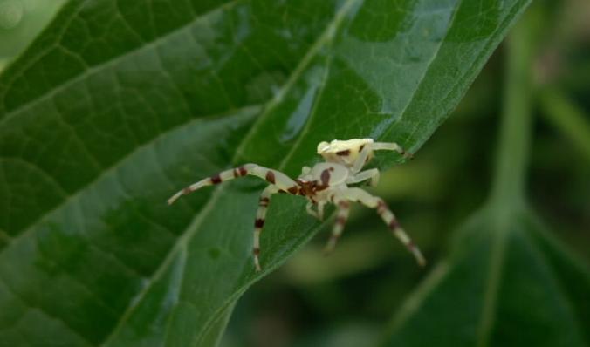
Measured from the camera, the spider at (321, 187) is 91 millimetres away.
